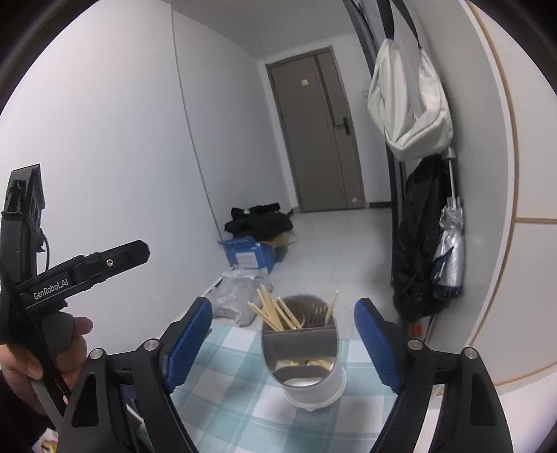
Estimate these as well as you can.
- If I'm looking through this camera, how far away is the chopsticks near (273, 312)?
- Judging by eye, the chopsticks near (273, 312) are 11.8 inches from the camera.
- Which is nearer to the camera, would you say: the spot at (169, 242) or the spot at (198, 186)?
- For the spot at (169, 242) versus the spot at (198, 186), closer to the camera is the spot at (169, 242).
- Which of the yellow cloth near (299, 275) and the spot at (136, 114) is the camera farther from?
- I can't see the yellow cloth here.
